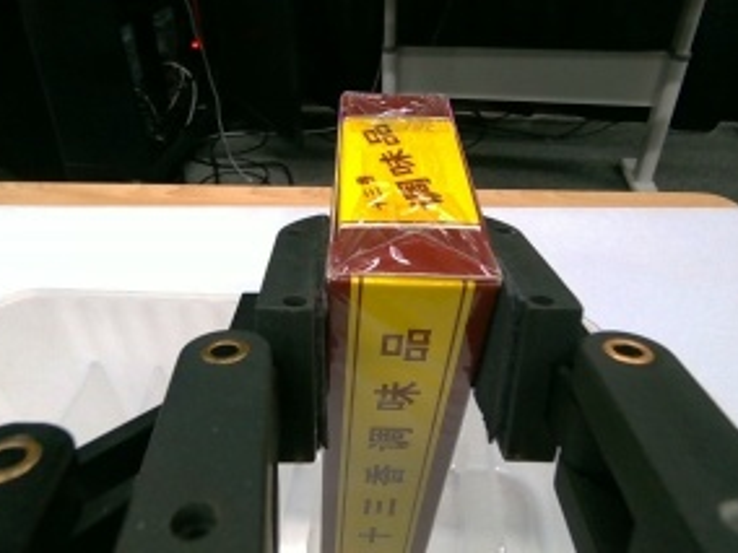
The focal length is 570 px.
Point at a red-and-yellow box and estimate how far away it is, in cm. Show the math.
Location: (411, 266)
Edges: (332, 322), (488, 326)
Size in the image = √((488 - 332)² + (326 - 322)²) = 156 px
Real size ≈ 2.3 cm
Depth = focal length × real size / size in the image = 570 × 2.3 / 156 = 8.4 cm
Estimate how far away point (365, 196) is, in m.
0.09
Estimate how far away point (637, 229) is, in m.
0.39
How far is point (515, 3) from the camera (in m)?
1.62
